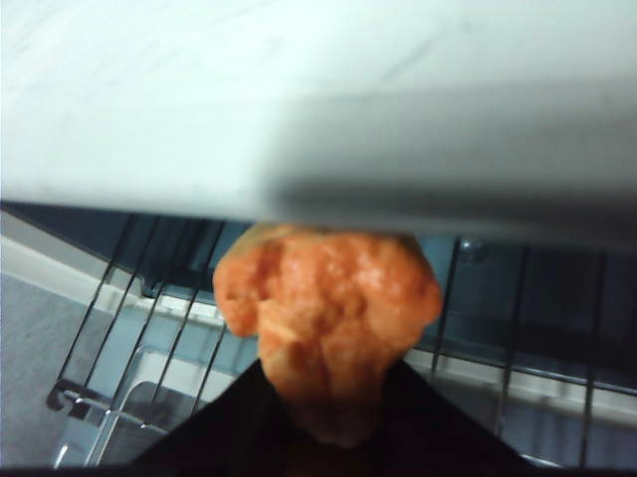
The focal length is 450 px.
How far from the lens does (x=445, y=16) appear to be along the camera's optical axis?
0.04 m

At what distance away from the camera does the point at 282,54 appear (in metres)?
0.05

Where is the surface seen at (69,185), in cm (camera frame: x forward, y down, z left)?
(6.5, -0.7, 3.7)

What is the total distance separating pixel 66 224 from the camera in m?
0.23

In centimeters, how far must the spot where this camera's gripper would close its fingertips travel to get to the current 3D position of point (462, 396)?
9.8

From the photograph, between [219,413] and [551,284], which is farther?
[551,284]

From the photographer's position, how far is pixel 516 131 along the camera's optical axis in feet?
0.13

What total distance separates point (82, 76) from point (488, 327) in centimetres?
18.6

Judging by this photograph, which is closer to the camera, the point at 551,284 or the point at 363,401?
the point at 363,401

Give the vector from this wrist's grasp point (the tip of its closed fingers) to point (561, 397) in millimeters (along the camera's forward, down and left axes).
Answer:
(61, 36, -95)

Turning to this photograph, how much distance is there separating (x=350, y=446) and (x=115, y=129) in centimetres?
7.0

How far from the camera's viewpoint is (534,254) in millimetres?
212

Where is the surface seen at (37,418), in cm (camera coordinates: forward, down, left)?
(32.6, 13.2, 21.0)

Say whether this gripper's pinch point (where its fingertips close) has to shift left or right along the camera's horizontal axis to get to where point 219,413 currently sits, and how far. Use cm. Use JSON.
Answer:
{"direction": "left", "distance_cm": 2.0}

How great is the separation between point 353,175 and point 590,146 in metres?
0.02

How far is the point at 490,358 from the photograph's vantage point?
0.19 metres

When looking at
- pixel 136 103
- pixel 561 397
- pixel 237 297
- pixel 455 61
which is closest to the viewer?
pixel 455 61

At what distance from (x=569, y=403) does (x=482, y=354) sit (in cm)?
3.8

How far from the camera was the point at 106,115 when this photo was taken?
0.06 meters

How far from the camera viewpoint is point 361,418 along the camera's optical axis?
8.6 cm

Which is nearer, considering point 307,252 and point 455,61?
point 455,61

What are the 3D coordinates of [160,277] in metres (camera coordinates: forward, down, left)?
(0.274, 0.025, 0.101)

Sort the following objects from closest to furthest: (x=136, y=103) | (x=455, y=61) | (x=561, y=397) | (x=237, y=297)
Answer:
1. (x=455, y=61)
2. (x=136, y=103)
3. (x=237, y=297)
4. (x=561, y=397)

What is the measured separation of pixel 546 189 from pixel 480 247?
0.19 meters

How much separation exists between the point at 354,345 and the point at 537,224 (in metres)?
0.05

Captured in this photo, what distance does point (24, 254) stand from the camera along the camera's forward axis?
218mm

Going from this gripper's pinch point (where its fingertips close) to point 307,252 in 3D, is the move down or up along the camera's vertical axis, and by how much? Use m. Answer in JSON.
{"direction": "up", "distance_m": 0.027}
